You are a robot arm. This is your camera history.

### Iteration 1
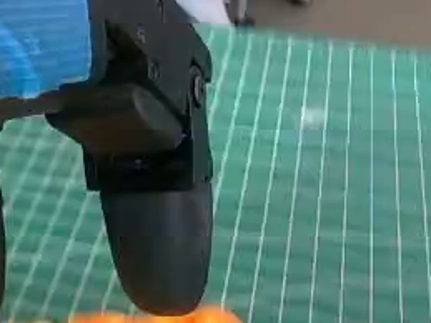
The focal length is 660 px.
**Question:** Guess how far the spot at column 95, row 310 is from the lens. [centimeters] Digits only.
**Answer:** 21.9

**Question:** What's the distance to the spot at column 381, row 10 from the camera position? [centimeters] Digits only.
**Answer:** 164.4

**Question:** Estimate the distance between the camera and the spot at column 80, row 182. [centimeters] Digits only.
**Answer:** 26.1


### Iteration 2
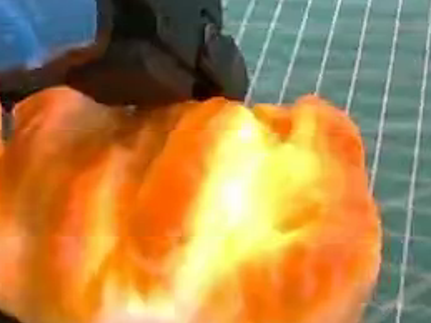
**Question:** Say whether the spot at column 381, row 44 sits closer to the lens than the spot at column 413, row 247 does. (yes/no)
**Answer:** No.

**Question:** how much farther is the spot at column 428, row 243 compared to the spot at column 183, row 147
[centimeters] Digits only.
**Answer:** 5.0

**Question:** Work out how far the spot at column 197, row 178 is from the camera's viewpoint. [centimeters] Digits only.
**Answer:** 11.3


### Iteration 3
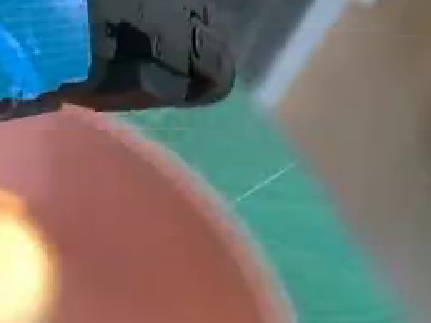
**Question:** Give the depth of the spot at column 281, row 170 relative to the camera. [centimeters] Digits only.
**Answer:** 46.2

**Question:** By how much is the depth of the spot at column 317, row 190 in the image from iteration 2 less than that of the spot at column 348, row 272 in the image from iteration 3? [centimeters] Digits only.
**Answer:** 28.8

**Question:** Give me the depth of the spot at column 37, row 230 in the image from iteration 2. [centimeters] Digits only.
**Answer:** 10.9

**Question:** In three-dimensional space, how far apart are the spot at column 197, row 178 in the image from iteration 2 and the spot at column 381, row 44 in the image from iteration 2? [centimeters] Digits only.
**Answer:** 12.7

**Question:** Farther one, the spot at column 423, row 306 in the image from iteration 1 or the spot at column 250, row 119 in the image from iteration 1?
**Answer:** spot at column 250, row 119 in the image from iteration 1

